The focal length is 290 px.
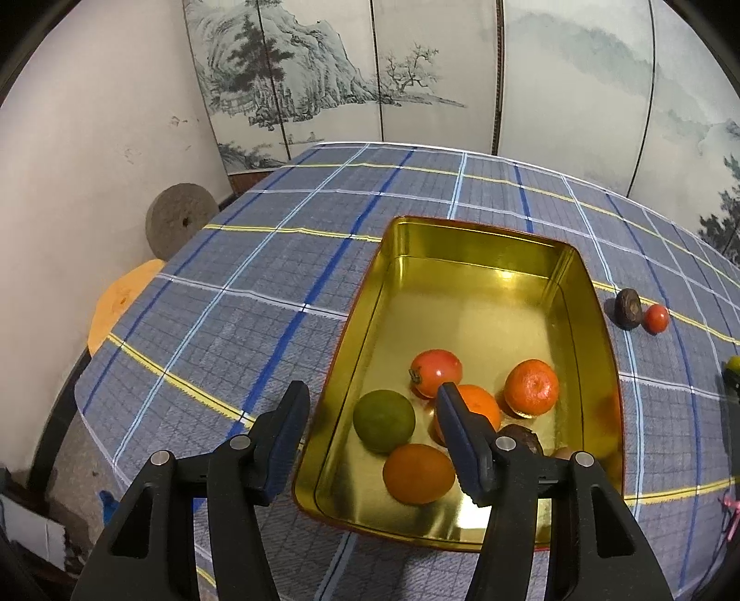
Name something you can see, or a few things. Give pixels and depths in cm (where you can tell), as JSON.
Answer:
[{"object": "red fruit", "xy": [437, 372], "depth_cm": 16.7}, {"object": "mandarin", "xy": [532, 386], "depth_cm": 15.1}, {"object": "orange round seat", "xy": [123, 296]}, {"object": "dark brown fruit", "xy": [521, 437]}, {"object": "green fruit", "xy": [384, 419], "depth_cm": 14.5}, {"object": "gold-lined tin", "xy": [467, 241], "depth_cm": 24.2}]

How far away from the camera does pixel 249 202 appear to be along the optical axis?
1.336ft

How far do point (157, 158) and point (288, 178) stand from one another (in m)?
1.243

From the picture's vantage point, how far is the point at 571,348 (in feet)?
0.637

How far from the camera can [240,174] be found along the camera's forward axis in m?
1.412

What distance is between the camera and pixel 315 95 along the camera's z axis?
3.067 feet

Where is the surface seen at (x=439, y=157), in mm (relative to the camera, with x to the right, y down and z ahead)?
(129, -292, 466)

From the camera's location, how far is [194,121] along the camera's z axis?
3.608ft

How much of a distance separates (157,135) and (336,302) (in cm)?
157.3

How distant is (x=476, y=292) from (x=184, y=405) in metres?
0.270

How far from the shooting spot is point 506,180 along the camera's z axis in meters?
0.399

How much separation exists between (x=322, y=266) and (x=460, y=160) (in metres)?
0.368

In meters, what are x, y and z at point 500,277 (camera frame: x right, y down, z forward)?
(0.125, -0.033, 0.250)

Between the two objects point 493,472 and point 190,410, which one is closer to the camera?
point 493,472

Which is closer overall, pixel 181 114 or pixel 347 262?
pixel 347 262

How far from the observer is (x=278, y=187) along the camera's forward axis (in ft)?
1.410

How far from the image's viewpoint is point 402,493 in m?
0.125

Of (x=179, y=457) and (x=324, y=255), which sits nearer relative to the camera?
(x=179, y=457)
